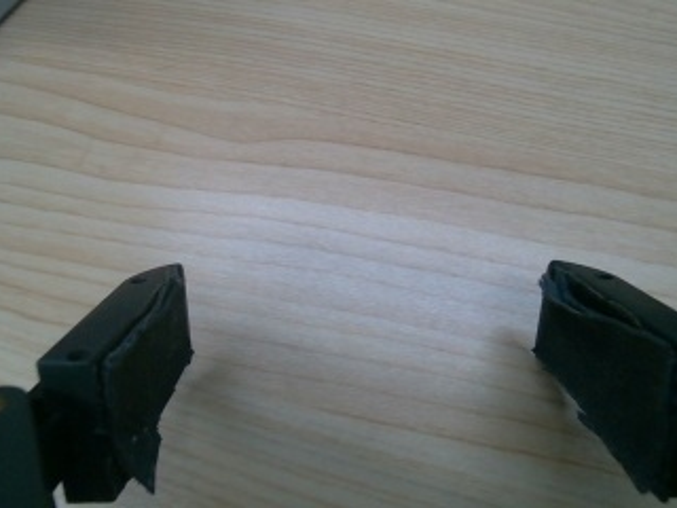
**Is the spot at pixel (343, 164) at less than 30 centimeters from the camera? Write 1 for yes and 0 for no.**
1

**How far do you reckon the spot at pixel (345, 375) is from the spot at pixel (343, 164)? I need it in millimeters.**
63 millimeters

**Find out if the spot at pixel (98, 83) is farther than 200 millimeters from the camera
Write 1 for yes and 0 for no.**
0

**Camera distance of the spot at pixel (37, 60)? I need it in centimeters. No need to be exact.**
16 centimeters

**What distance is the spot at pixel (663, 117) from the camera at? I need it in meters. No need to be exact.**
0.14 meters

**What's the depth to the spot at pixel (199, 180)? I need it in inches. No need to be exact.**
5 inches

